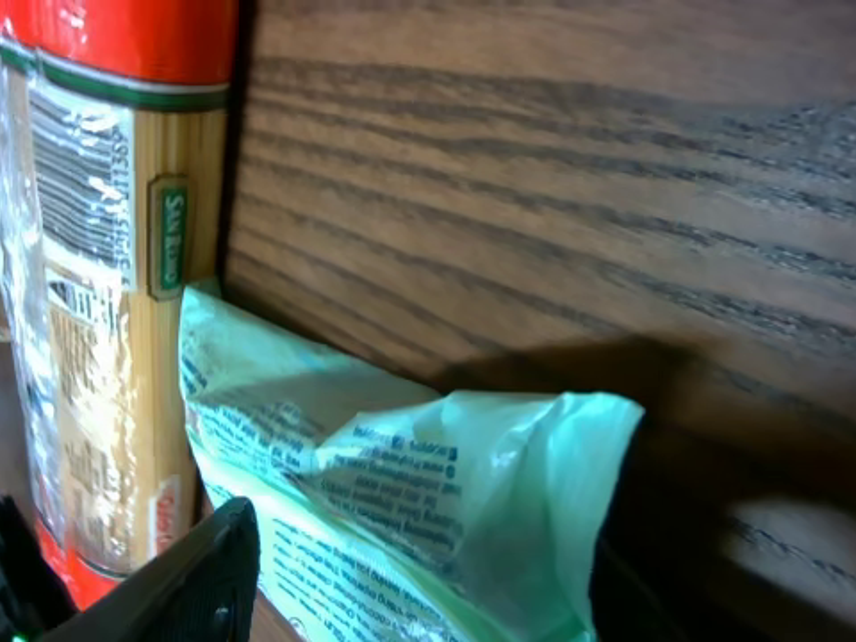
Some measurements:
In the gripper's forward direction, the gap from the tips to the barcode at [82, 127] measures 5 cm.
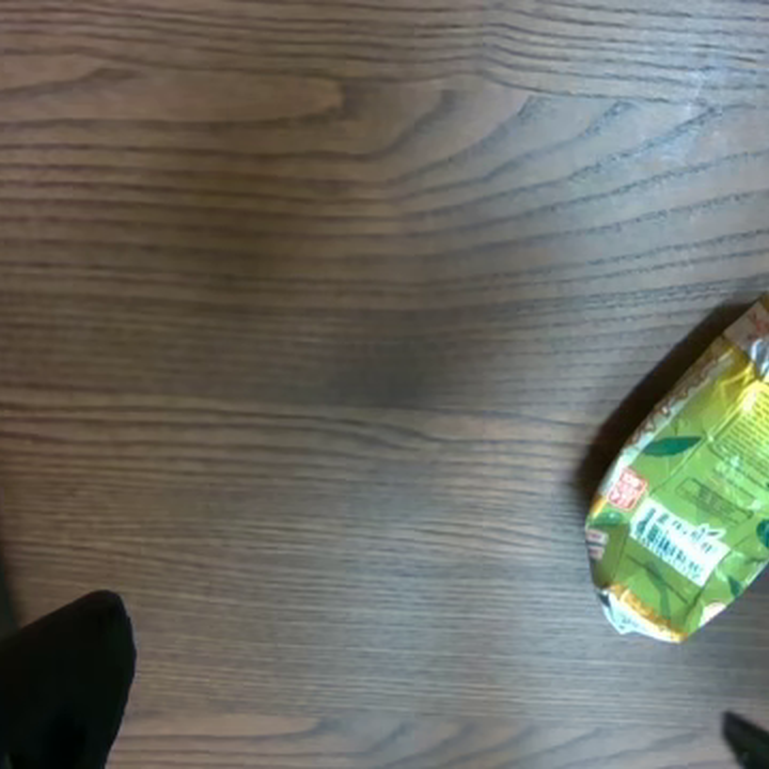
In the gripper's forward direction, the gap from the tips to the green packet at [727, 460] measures 14 cm.
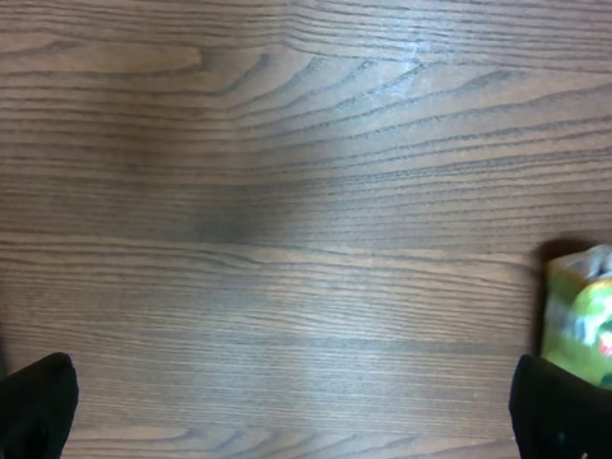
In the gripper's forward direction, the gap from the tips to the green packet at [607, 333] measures 14 cm.
